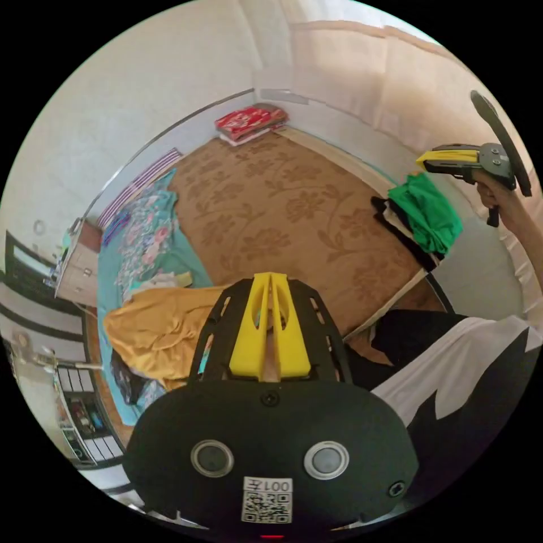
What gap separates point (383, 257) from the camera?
0.63 m

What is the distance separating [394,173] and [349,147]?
383 millimetres

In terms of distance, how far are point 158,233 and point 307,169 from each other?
1.16 meters

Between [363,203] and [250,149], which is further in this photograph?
[250,149]

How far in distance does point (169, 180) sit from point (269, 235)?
1376mm

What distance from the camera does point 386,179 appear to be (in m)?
0.75

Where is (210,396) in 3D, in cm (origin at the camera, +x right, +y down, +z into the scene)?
(-2.3, 4.4, 4.6)

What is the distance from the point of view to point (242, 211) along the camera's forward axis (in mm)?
895

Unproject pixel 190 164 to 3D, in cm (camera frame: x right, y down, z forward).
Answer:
(-85.9, -116.6, 128.6)

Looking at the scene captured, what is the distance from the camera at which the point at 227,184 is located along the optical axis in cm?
101.6

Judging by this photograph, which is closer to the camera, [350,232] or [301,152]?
[350,232]

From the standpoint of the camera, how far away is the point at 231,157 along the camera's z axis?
1.14m

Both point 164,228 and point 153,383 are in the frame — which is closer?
point 153,383

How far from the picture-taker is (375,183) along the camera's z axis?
2.484ft

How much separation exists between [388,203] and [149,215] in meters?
1.79

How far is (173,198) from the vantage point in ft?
3.59

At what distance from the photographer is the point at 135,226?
1.15 meters

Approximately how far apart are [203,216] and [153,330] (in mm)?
750

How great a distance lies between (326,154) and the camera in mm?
913

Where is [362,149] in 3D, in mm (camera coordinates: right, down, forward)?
(589, -844, 754)

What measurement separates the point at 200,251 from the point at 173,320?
1.510ft
